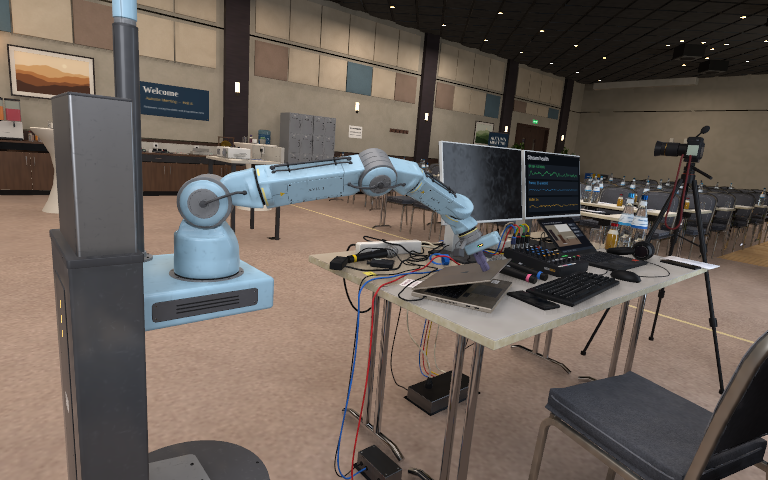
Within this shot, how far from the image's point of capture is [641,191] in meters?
6.488

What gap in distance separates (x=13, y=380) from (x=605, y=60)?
15.880 metres

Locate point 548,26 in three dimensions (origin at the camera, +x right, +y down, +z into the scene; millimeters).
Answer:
(4020, -5218, 10873)

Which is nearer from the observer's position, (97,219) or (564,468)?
(97,219)

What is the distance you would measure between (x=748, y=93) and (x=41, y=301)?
738.14 inches

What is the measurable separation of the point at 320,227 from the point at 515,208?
4681mm

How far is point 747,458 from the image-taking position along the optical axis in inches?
46.10

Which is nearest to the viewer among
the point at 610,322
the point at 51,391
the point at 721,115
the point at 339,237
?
the point at 51,391

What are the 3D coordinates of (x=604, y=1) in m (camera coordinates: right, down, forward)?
(4.432, -4.794, 8.943)

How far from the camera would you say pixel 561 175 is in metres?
2.185

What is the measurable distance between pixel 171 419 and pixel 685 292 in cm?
470.5

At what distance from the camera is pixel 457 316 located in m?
1.187

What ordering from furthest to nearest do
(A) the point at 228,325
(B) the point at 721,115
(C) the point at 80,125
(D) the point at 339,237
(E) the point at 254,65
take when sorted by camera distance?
(B) the point at 721,115
(E) the point at 254,65
(D) the point at 339,237
(A) the point at 228,325
(C) the point at 80,125

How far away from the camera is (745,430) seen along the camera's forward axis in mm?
1004

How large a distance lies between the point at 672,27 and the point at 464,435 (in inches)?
478.85

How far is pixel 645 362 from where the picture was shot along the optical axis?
275.5cm

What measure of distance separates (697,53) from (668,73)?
13.159 feet

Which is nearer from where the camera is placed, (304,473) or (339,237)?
(304,473)

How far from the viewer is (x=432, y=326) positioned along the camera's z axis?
10.021 feet

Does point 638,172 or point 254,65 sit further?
point 638,172

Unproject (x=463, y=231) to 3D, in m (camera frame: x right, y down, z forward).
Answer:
(0.235, -0.025, 1.315)

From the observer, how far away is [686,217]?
5.524 m

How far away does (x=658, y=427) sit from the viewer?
1.219 meters
